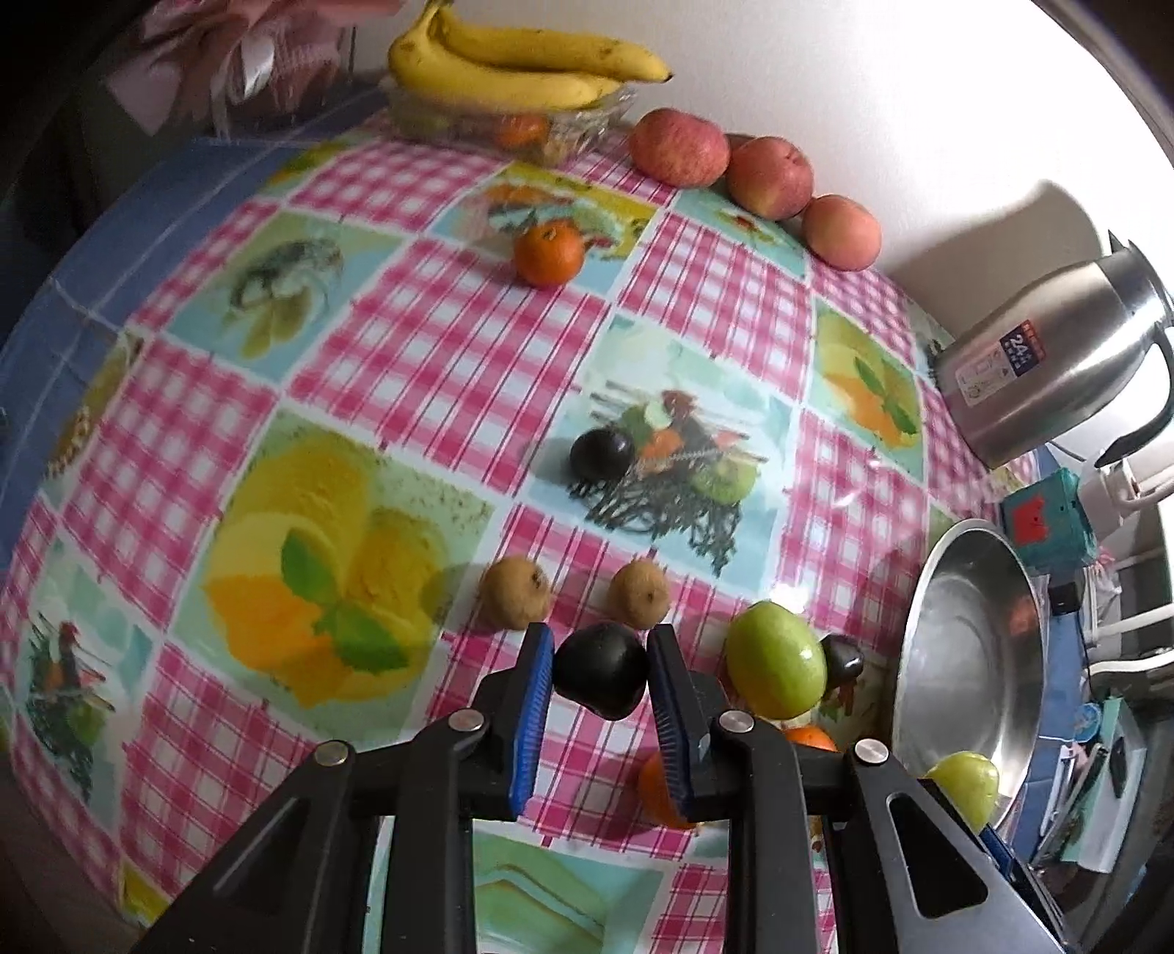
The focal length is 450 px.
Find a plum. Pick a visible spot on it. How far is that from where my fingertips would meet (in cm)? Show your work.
Where the fingertips would meet: pixel (594, 634), depth: about 13.1 cm
Plum: pixel (602, 670), depth: about 11.1 cm
Ahead = object depth - fingertip depth = 11.1 - 13.1 = -2.0 cm
Right of the fingertips: about 0.2 cm
Down from the fingertips: about 0.4 cm
Total distance = sqrt(ahead^2 + right^2 + down^2) = sqrt((-2.0)^2 + 0.2^2 + 0.4^2) = 2.0 cm
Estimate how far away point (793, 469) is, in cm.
22.5
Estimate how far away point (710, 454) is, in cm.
21.4
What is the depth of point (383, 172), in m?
0.221
